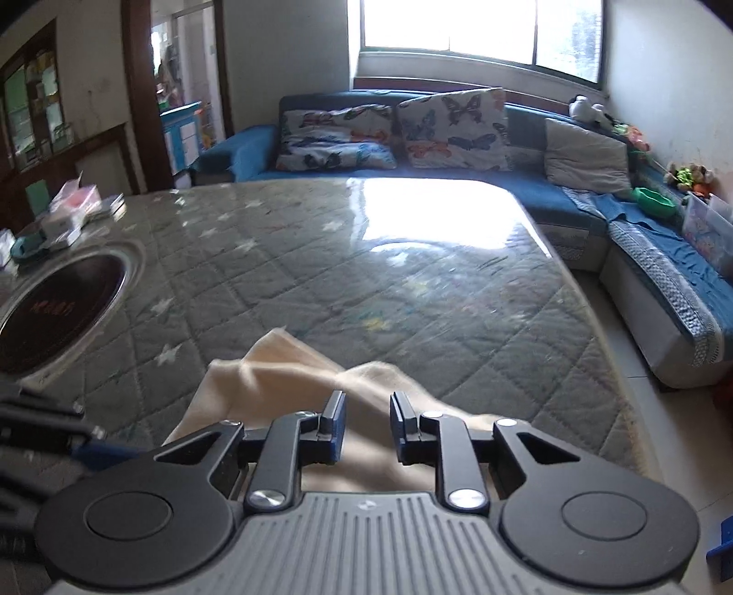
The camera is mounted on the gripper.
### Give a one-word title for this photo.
Laundry

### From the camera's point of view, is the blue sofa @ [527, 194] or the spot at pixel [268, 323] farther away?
The blue sofa @ [527, 194]

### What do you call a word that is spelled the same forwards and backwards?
A word that reads the same in both directions is called a palindrome.

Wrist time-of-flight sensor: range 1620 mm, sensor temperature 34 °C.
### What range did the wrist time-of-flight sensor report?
1620 mm

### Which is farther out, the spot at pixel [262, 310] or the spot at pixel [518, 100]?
The spot at pixel [518, 100]

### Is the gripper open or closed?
The gripper is open, with a gap between its two black fingers.

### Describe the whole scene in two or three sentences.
A gripper is held over a table with a grey quilted-pattern cover, where a cream cloth lies crumpled. Behind the table is a blue corner sofa with patterned cushions, under a bright window. Some soft toys sit near the right side of the sofa, and a doorway is open on the left.

